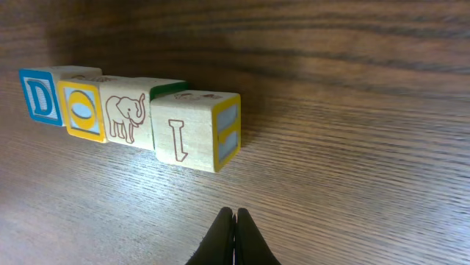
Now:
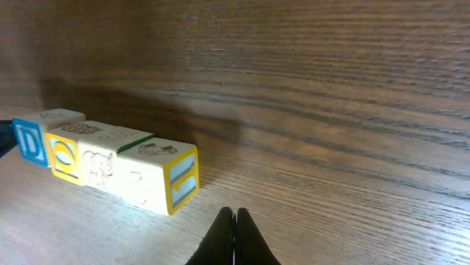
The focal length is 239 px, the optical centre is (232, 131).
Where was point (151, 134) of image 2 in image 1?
[184, 81]
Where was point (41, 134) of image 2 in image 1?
[54, 84]
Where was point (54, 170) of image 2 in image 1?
[70, 129]
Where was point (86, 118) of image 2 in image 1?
[102, 73]
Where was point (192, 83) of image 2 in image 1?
[237, 10]
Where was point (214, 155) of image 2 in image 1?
[262, 99]
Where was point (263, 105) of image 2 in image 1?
[329, 26]
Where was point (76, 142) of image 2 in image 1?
[97, 87]
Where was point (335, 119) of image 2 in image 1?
[429, 31]
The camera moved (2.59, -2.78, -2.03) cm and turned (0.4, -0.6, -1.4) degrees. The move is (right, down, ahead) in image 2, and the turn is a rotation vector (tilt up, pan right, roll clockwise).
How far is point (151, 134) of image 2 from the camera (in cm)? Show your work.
In image 1: (184, 81)
Lens distortion: small
With the camera's turn undone = (184, 81) rotated by (-0.4, 0.6, 1.4) degrees = (188, 82)
Shift in y = 82 - 134 = -52 px
Pixels from centre = 82 - 131 = -49 px
Depth = (focal length · move down - pixels from centre · move ahead) / shift = (239 · (-2.78) - (-49) · (-2.03)) / (-52) = (-664.42 - 99.47) / (-52) = -763.89 / (-52) = 14.7 cm
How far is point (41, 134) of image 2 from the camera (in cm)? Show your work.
In image 1: (54, 84)
Lens distortion: small
With the camera's turn undone = (54, 84) rotated by (-0.4, 0.6, 1.4) degrees = (59, 82)
Shift in y = 82 - 134 = -52 px
Pixels from centre = 82 - 131 = -49 px
Depth = (focal length · move down - pixels from centre · move ahead) / shift = (239 · (-2.78) - (-49) · (-2.03)) / (-52) = (-664.42 - 99.47) / (-52) = -763.89 / (-52) = 14.7 cm
